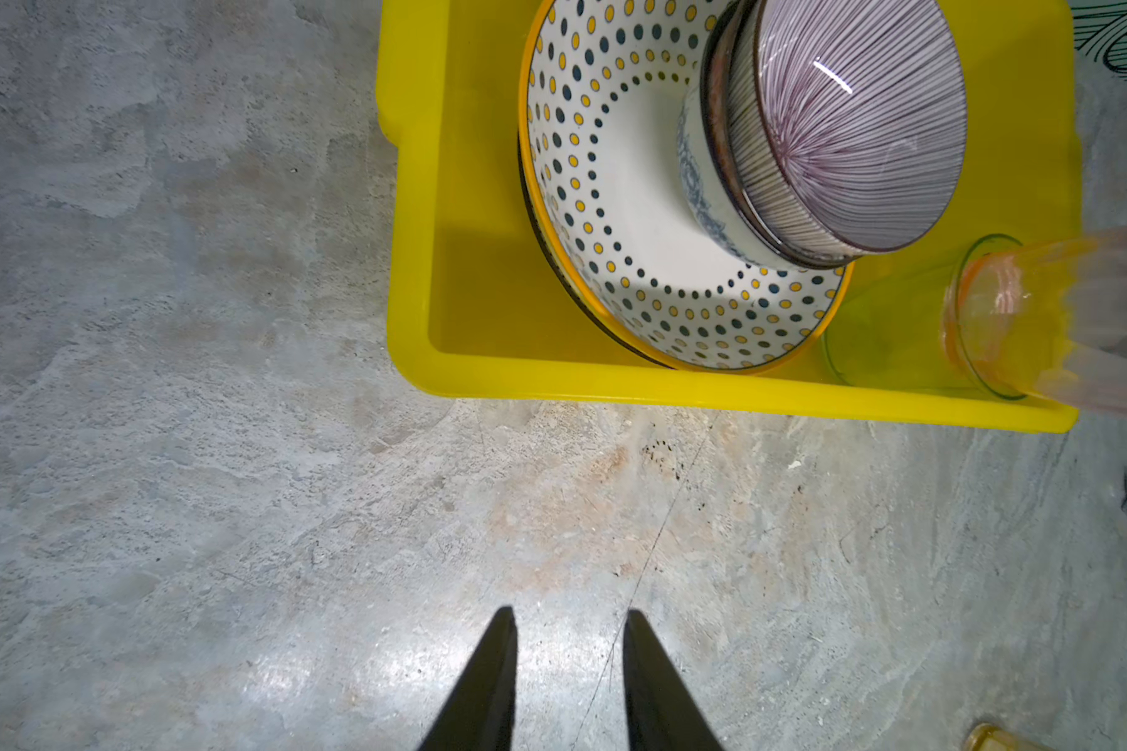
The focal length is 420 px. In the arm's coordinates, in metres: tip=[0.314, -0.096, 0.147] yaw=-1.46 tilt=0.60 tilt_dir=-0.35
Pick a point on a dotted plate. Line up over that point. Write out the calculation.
Dotted plate: pixel (624, 213)
Where the gripper would land: (485, 505)
Offset right in the image ≈ 0.065 m
Offset up in the image ≈ 0.143 m
Image right, in the arm's axes = (cos(yaw), sin(yaw)) = (cos(-1.46), sin(-1.46)) = (0.111, -0.994)
Image up, in the arm's axes = (-sin(yaw), cos(yaw)) = (0.994, 0.111)
Move = offset right × image right + offset up × image up = 0.065 × (0.111, -0.994) + 0.143 × (0.994, 0.111) = (0.149, -0.049) m
Target = tip + move = (0.314, -0.096) + (0.149, -0.049) = (0.463, -0.145) m
Length of the move = √(0.149² + (-0.049)²) = 0.157 m
Lined up to begin with (within 0.02 m)? 0.157 ≥ 0.02, so no
